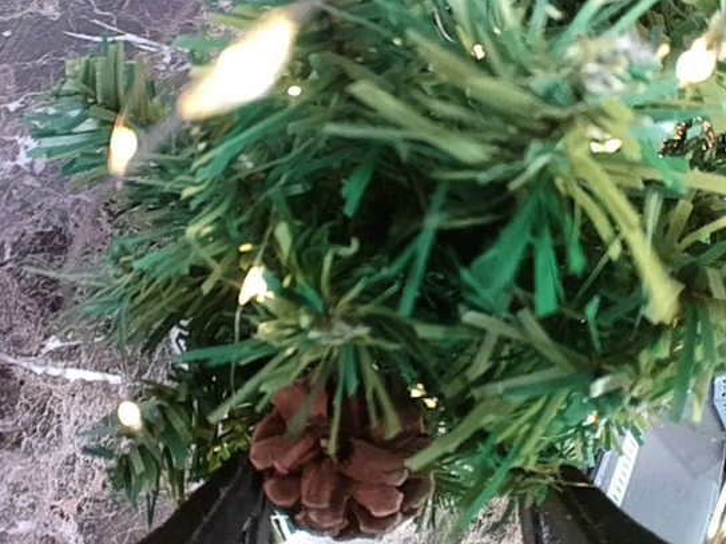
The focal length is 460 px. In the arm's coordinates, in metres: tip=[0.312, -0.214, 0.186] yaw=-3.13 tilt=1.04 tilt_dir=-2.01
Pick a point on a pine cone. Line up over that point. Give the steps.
Pine cone: at (352, 493)
Going straight down, the gripper lands at: (395, 468)
Gap right in the picture ≈ -0.016 m
Gap up in the picture ≈ -0.004 m
Picture right, in the arm's axes = (cos(yaw), sin(yaw)) = (cos(-3.13), sin(-3.13)) = (-1.000, -0.012)
Picture up, in the arm's axes = (-sin(yaw), cos(yaw)) = (0.012, -1.000)
Move = gap right × picture right + gap up × picture up = -0.016 × (-1.000, -0.012) + (-0.004) × (0.012, -1.000) = (0.016, 0.004) m
Target = tip + move = (0.312, -0.214) + (0.016, 0.004) = (0.328, -0.210) m
Length of the move = √(0.016² + 0.004²) = 0.016 m
Lined up before moving (within 0.02 m)? 0.016 < 0.02, so yes
